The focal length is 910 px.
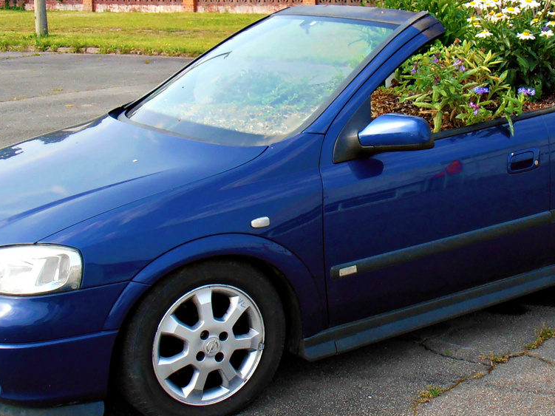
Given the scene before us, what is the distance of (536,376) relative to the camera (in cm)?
385

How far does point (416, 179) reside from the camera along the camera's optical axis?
381 centimetres

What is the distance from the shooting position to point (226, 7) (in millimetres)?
33463

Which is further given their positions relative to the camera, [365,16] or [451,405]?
[365,16]

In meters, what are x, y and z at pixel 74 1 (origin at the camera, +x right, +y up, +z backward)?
(-8.38, 8.57, -38.76)

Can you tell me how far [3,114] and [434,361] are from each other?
8.25 meters

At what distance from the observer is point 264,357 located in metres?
3.64

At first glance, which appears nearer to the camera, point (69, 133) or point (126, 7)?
point (69, 133)

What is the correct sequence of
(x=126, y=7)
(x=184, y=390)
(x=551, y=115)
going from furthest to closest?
(x=126, y=7)
(x=551, y=115)
(x=184, y=390)

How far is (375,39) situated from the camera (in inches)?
162

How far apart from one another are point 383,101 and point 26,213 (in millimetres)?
1763

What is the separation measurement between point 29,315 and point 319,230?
3.67ft

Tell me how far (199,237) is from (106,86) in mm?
10374

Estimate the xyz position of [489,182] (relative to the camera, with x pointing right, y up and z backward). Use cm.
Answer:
(95, 11, -400)

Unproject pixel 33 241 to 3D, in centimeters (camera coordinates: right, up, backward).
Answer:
(-84, -12, -329)

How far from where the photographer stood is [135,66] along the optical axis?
16.2 metres

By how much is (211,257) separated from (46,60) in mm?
15036

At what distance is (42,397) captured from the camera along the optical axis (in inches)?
130

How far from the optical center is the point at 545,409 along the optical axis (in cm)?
355

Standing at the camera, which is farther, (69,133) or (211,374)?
(69,133)

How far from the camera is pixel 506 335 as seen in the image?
4316 mm

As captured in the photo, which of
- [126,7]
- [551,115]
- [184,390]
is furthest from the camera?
[126,7]

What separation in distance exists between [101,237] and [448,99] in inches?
67.3
